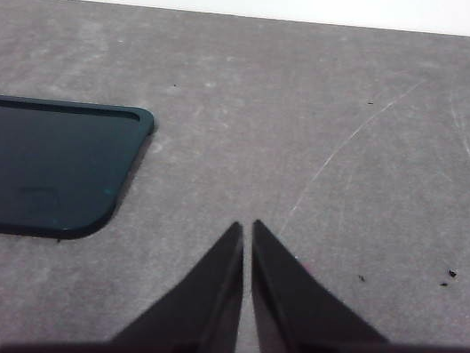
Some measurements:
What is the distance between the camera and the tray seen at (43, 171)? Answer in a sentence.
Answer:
Its depth is about 12 inches.
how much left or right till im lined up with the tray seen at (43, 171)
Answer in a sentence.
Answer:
It comes to 6 inches to the left.
